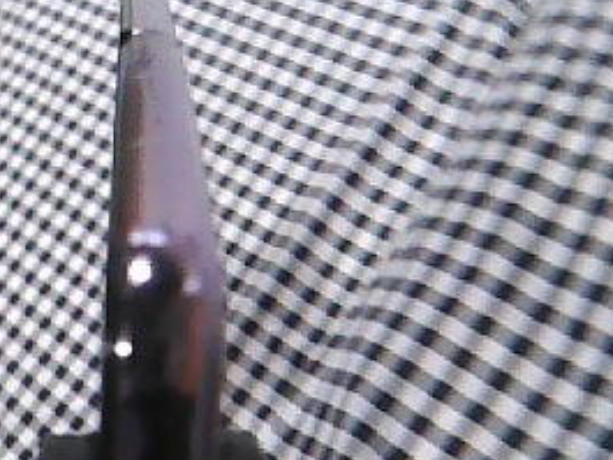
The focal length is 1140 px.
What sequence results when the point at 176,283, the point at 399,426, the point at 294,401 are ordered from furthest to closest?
the point at 294,401
the point at 399,426
the point at 176,283

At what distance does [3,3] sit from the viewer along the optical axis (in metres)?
1.033

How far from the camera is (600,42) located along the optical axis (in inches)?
25.57

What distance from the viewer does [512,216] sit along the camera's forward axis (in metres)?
0.616

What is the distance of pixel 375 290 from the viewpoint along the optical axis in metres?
0.645

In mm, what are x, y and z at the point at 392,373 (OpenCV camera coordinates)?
(44, 74, 603)

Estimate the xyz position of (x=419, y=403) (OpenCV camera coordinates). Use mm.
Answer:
(56, 87, 589)

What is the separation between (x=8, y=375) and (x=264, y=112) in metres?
0.270

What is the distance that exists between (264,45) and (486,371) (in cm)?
37.0

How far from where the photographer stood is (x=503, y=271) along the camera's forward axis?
1.978 ft

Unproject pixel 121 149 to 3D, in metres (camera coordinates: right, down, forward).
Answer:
(-0.019, -0.008, 0.117)

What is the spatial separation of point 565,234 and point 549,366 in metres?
0.070

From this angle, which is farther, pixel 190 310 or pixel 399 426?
pixel 399 426

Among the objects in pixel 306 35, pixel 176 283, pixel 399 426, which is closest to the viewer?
pixel 176 283

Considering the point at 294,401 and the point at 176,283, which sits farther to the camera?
the point at 294,401

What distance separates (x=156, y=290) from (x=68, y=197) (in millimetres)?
804

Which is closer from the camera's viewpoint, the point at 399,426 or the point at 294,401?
the point at 399,426

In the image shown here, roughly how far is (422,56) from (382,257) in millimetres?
149

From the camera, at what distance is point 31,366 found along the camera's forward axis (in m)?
0.815

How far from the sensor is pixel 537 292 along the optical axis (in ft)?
1.934

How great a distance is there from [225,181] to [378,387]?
0.273m

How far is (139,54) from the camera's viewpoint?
15.0cm

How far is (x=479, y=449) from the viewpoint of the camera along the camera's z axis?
0.567 meters
